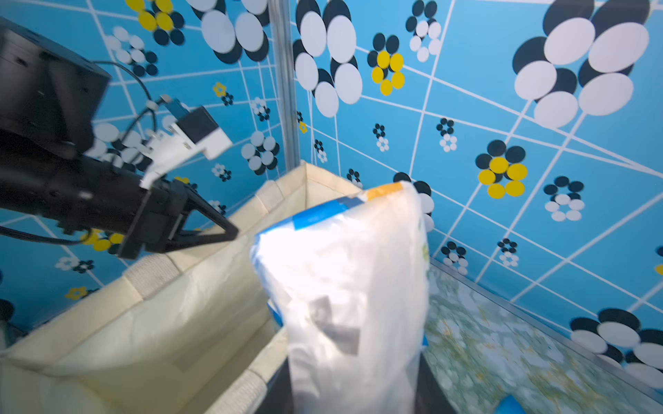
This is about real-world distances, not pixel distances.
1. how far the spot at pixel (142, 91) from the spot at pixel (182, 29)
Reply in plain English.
Estimated: 152 mm.
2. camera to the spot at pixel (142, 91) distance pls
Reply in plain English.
Depth: 489 mm.
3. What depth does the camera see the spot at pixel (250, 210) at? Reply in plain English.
340 mm from the camera.
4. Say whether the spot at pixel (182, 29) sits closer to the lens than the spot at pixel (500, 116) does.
no
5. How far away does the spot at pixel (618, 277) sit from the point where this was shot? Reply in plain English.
Close to 429 mm.
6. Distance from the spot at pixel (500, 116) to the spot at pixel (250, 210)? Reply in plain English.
About 467 mm apart.
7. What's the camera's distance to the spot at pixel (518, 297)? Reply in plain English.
It's 562 mm away.
